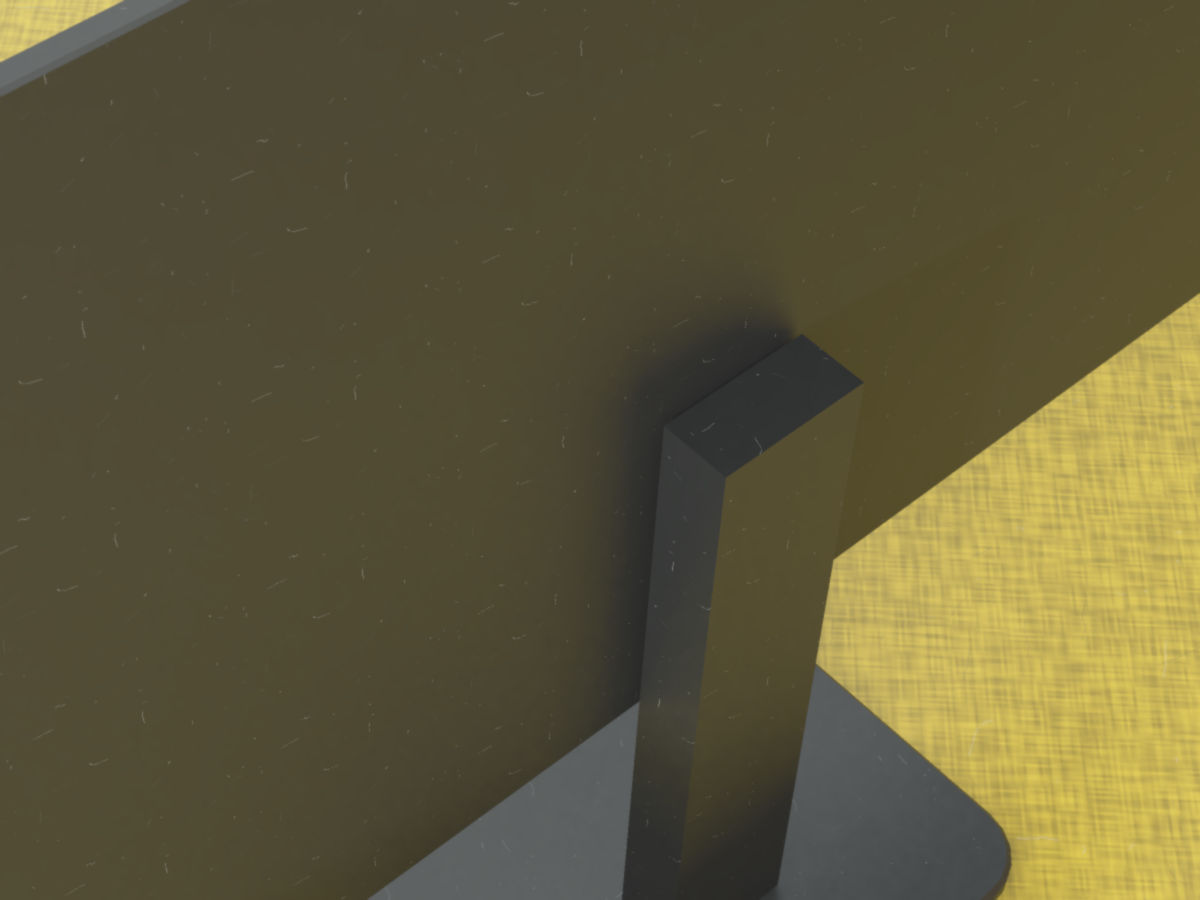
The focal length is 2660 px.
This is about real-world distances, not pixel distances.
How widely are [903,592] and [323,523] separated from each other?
455 millimetres

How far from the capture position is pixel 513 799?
0.983m

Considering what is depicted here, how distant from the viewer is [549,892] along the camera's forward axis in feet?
3.143

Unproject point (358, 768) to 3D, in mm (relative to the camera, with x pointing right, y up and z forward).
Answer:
(-68, -89, 744)

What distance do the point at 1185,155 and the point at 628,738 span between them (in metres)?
0.299

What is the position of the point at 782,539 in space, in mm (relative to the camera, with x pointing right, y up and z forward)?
(54, -26, 785)

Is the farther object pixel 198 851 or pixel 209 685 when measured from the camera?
pixel 198 851

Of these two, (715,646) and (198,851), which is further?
(715,646)

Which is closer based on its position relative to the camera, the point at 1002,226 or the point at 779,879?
the point at 1002,226

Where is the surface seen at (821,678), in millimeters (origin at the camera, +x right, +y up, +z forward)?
(85, -88, 1025)

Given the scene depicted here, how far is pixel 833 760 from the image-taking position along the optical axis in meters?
1.000

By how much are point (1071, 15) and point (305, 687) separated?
0.295m

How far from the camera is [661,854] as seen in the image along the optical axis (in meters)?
0.892

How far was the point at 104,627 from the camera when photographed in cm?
61.6

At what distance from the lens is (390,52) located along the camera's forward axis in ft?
1.846

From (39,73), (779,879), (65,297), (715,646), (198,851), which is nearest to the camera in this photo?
(39,73)

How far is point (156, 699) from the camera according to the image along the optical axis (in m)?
0.650

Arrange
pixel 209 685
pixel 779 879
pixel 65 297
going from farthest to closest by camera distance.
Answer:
pixel 779 879
pixel 209 685
pixel 65 297

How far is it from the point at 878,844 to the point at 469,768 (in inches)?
9.32

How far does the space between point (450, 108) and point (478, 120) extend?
0.012m

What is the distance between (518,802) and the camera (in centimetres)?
98.2

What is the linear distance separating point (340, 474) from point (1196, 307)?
62.8 centimetres

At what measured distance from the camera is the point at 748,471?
74.2cm
